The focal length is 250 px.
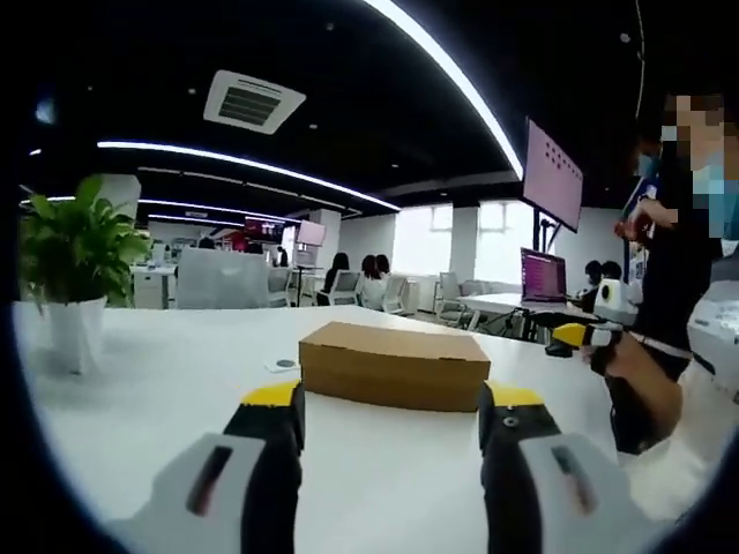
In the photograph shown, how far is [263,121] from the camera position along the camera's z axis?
6.441ft

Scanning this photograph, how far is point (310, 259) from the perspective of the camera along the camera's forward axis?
3670 millimetres

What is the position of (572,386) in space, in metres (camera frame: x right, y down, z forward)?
(0.415, 0.238, 0.389)

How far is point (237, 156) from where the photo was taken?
2.850 meters

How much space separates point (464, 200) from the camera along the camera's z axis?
5.234 metres

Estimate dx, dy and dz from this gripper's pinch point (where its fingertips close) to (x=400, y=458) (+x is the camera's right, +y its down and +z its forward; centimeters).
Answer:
(1.8, 16.1, 10.7)

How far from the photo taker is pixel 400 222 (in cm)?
627.7

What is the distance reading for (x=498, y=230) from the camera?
4.775 metres

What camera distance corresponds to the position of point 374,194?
5271 mm

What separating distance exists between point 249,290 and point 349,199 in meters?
5.105

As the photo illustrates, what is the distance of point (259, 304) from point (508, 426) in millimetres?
1122

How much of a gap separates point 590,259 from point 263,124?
5.531 metres

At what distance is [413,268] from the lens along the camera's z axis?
600.8 centimetres

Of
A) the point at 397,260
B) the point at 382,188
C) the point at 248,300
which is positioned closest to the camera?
the point at 248,300

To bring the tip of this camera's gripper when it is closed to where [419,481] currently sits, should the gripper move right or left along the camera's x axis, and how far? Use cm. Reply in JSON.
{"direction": "right", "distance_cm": 3.7}

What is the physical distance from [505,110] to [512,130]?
450 millimetres

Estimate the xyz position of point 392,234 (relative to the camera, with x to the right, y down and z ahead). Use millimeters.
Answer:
(122, -1119, 6005)

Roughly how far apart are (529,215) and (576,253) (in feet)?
4.245

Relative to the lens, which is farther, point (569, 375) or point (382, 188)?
point (382, 188)

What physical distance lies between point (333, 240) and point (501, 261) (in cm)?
404.4

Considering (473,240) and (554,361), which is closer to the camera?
(554,361)

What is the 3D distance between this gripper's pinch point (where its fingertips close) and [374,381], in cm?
24.7

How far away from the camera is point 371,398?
352 mm

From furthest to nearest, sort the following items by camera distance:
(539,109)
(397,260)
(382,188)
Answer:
(397,260)
(382,188)
(539,109)

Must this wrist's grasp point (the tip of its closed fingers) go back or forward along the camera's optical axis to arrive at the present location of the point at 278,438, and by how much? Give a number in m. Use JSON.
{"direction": "back", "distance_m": 0.057}

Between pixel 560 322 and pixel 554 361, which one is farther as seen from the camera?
pixel 554 361

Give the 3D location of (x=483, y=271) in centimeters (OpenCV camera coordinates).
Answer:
(207.1, -17.3, 497.4)
